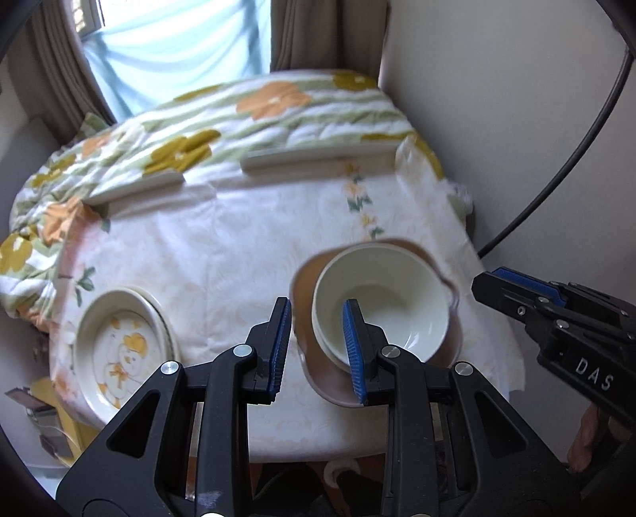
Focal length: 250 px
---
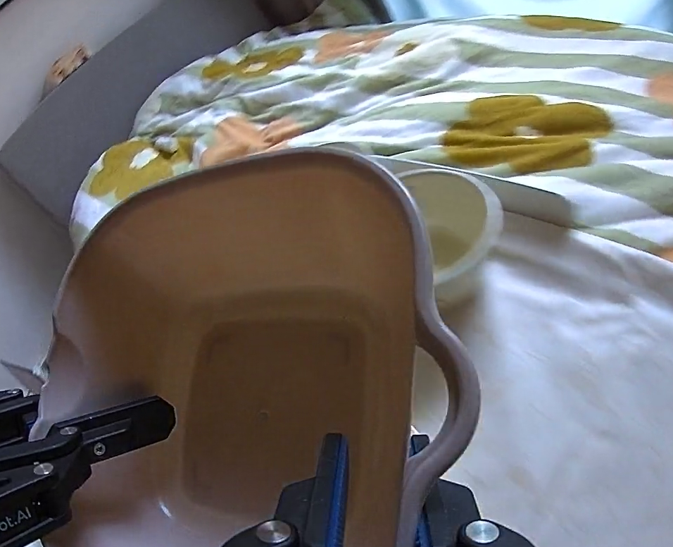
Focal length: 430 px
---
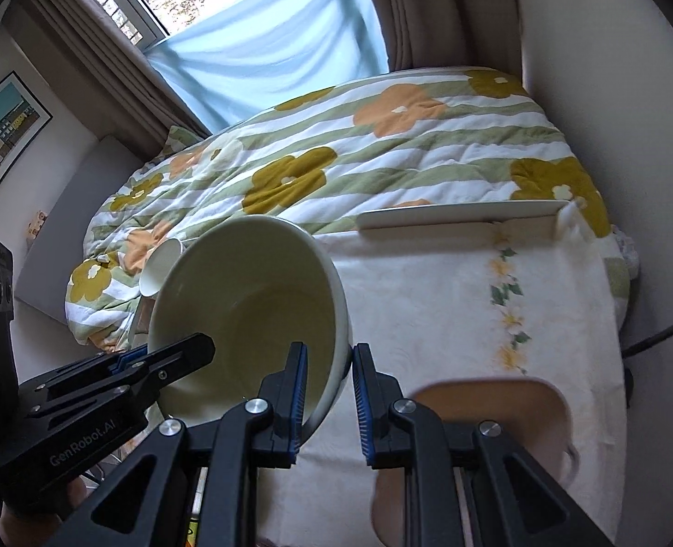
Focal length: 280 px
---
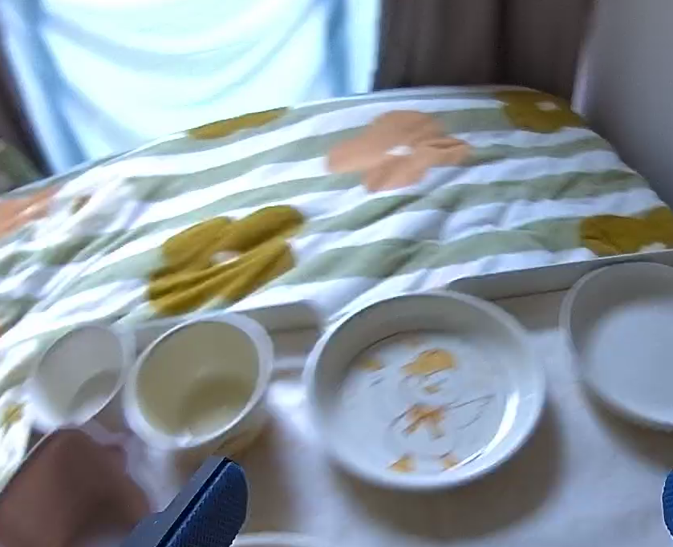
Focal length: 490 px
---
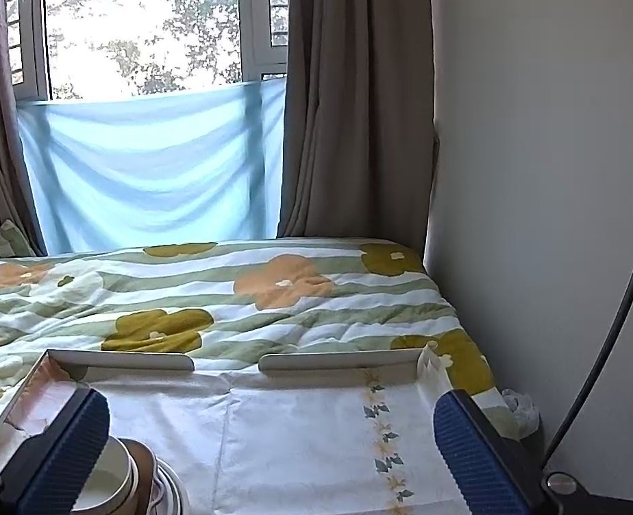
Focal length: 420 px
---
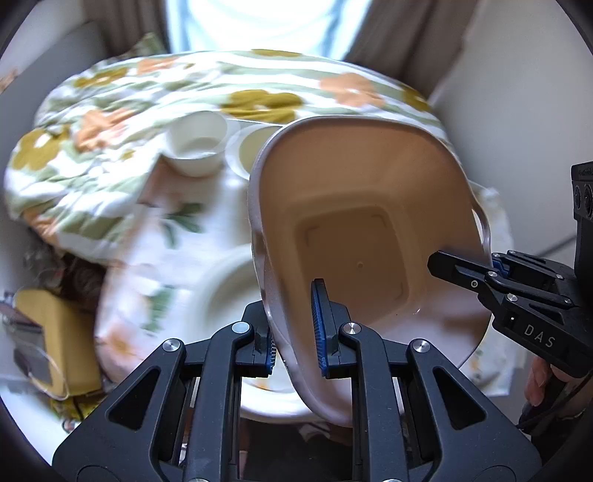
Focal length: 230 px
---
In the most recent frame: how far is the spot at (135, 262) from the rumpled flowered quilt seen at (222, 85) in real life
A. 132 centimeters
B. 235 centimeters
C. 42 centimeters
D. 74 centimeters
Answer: D
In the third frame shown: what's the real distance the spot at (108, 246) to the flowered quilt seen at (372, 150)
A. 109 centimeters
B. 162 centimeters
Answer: A
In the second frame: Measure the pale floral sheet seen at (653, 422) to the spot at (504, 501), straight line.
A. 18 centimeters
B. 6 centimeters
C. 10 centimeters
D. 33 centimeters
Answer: C
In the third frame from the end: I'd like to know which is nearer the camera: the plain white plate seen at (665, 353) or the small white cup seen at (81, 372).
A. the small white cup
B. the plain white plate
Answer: B
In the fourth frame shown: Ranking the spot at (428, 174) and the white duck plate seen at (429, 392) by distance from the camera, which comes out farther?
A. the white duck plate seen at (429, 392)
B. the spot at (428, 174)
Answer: B
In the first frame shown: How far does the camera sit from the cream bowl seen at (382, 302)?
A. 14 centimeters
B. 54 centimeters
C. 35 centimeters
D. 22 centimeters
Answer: D
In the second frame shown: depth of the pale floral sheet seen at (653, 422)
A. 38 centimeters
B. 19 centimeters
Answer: B
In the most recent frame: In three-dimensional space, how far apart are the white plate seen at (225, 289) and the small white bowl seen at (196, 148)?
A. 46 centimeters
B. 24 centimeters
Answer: B
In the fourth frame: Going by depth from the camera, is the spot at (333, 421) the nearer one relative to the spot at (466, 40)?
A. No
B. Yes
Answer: B
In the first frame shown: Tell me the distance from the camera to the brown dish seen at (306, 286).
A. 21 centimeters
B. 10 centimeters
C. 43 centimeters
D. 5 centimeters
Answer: A
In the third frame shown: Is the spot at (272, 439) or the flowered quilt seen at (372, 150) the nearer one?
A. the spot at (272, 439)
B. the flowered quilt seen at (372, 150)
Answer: A
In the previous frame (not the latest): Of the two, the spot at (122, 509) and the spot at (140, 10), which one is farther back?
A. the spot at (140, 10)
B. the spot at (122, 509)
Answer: A
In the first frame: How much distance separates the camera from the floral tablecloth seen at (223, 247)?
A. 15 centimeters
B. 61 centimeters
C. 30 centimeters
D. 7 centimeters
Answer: C
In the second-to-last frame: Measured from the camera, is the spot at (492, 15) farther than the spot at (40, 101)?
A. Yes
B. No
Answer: B
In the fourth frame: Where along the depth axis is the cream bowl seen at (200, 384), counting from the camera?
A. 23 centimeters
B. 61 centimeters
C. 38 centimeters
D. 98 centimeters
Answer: C
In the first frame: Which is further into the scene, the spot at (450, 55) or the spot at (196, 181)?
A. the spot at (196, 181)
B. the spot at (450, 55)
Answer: B
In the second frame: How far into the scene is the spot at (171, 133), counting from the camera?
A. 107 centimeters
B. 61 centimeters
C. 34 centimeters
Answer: A
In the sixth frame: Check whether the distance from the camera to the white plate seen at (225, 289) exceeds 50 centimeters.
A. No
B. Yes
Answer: A
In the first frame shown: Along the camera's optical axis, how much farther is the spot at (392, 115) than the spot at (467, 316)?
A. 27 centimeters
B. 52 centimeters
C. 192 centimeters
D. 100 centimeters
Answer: B
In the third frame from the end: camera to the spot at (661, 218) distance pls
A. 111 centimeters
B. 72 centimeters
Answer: B
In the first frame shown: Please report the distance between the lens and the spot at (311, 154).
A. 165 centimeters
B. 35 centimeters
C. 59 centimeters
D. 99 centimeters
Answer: B
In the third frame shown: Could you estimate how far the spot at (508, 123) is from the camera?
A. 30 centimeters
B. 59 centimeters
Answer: B
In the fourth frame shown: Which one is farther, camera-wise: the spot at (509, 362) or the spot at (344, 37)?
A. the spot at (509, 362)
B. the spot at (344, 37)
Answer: B
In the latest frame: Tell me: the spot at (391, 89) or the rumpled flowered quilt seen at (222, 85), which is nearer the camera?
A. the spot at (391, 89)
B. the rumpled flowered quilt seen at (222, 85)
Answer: B
